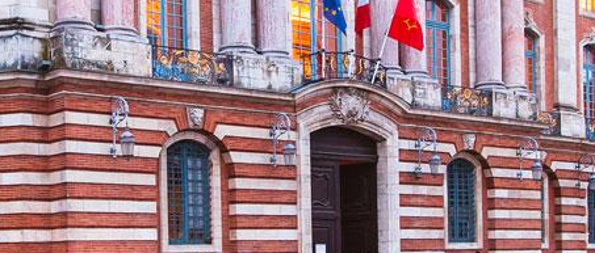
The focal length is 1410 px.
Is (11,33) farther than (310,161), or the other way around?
(310,161)

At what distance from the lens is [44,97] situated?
30.8 meters

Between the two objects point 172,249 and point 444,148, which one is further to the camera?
point 444,148

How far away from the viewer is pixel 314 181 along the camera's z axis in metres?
36.6

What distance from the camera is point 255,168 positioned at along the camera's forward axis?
34.4 m

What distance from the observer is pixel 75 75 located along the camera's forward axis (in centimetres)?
3011

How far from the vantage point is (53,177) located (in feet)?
100

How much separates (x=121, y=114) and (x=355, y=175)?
31.1 ft

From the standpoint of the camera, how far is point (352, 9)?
3867 cm

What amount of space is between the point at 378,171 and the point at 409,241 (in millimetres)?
2103

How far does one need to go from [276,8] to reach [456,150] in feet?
26.3

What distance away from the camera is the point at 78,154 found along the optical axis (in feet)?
99.9

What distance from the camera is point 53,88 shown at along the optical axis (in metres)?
30.6

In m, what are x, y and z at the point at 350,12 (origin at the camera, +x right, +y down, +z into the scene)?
(1.45, -3.14, 38.61)

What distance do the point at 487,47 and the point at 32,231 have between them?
16.8 m

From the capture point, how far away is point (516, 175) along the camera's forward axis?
42.4m

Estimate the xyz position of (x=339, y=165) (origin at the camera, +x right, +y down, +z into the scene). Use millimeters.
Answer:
(1136, 1063, 38070)

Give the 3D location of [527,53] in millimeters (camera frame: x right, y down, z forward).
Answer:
(7764, -2482, 47363)

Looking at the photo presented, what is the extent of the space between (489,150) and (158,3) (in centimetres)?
1244

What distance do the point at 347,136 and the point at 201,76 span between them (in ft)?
17.6
